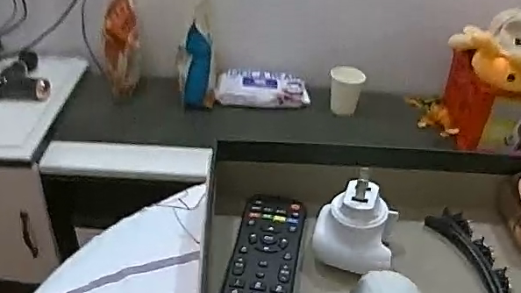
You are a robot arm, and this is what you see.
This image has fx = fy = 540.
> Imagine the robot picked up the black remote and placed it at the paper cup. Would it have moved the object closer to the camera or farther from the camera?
farther
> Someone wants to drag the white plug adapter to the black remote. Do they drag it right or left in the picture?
left
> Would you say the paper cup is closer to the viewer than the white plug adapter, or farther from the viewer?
farther
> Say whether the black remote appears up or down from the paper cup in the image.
down
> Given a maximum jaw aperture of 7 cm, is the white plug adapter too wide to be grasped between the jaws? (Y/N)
N
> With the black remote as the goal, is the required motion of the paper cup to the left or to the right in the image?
left
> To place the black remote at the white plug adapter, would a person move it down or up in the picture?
up
